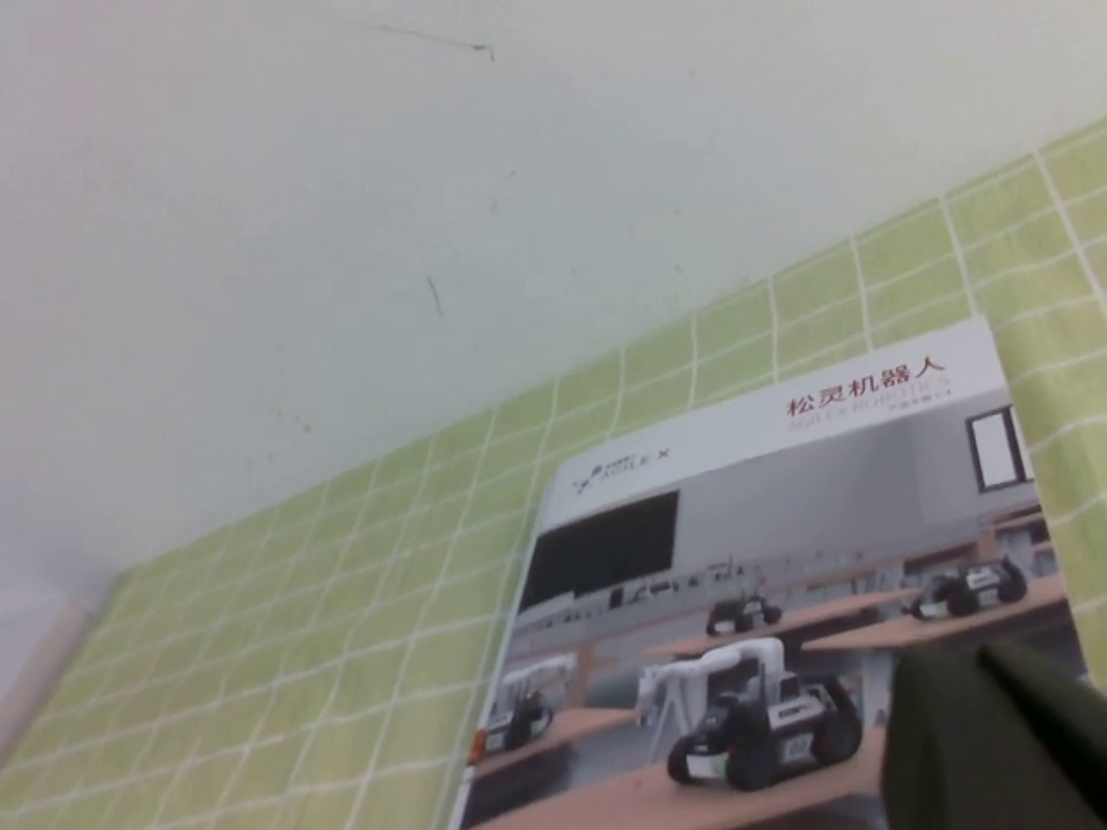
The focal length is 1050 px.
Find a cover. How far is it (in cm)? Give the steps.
Location: (744, 557)
Endpoints: (484, 714), (1049, 533)
Size in the image = √((1049 - 484)² + (714 - 533)²) = 593 px
Physical size ≈ 22.1 cm
Depth = focal length × physical size / size in the image = 1050 × 22.1 / 593 = 39.1 cm
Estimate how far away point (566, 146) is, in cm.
57.3
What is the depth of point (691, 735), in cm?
36.0
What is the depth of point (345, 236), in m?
0.62
